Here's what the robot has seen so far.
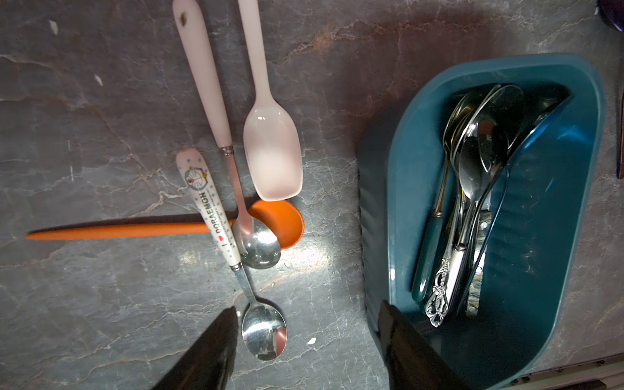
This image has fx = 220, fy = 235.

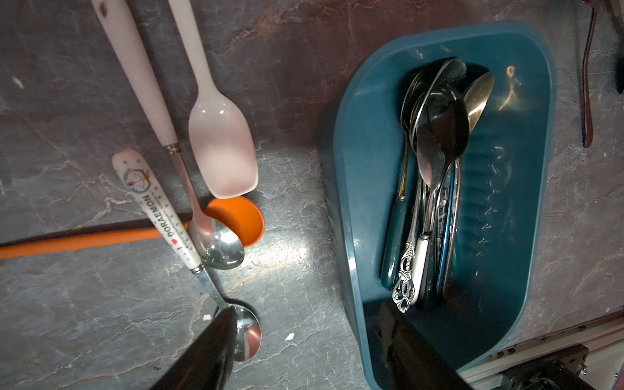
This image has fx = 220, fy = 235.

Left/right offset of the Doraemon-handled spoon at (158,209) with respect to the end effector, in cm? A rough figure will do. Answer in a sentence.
The TCP must translate sideways to align with the Doraemon-handled spoon at (158,209), by 9 centimeters to the left.
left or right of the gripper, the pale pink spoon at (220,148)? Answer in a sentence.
Aligning the TCP with the pale pink spoon at (220,148) requires a shift to the left.
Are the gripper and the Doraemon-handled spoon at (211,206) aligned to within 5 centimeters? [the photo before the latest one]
No.
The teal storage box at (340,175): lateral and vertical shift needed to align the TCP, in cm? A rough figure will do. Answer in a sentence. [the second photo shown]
Aiming the tool tip at the teal storage box at (340,175) without moving forward requires 2 centimeters to the right and 4 centimeters up.
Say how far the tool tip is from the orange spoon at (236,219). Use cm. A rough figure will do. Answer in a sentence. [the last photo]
The straight-line distance between the gripper tips and the orange spoon at (236,219) is 9 centimeters.
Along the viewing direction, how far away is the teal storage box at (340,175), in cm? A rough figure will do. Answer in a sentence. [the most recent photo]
Seen from the camera, the teal storage box at (340,175) lies at a depth of 11 centimeters.
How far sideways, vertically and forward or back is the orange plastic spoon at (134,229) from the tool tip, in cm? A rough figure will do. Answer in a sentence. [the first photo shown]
Relative to the jaws and in their own frame, the orange plastic spoon at (134,229) is 12 centimeters to the left, 0 centimeters up and 6 centimeters forward.
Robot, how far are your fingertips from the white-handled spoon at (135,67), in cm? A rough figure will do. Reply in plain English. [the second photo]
Distance from the fingertips to the white-handled spoon at (135,67): 16 centimeters.
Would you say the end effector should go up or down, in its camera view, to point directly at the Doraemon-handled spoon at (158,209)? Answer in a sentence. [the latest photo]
In the gripper's camera frame, the direction toward the Doraemon-handled spoon at (158,209) is up.
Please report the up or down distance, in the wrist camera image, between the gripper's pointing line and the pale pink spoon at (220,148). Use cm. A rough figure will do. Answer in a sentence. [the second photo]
In the eye-in-hand camera, the up/down gap between the gripper's aim and the pale pink spoon at (220,148) is 5 centimeters up.
